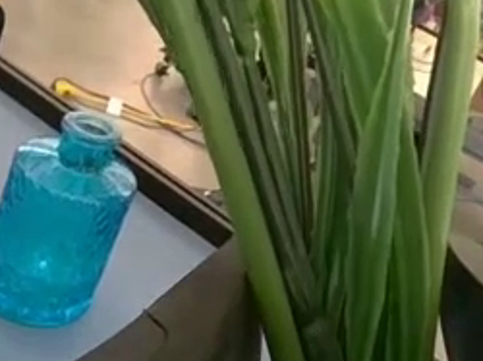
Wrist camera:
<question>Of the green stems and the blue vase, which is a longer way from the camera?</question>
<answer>It would be the blue vase.</answer>
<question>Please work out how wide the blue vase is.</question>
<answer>I'd estimate 60 mm.</answer>
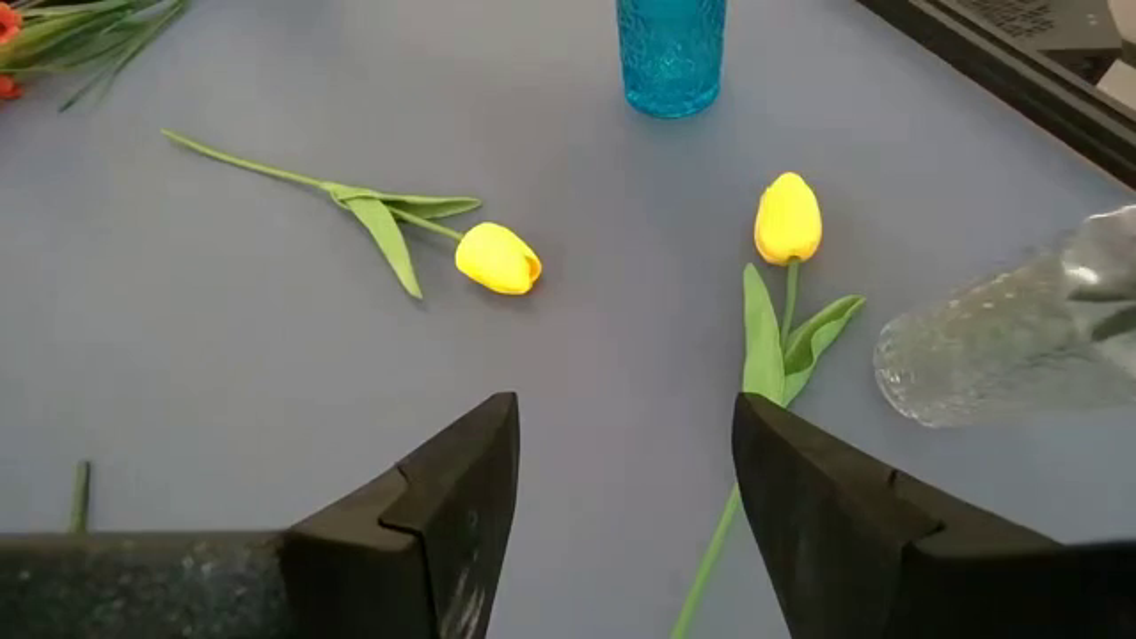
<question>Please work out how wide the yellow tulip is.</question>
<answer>I'd estimate 32 mm.</answer>
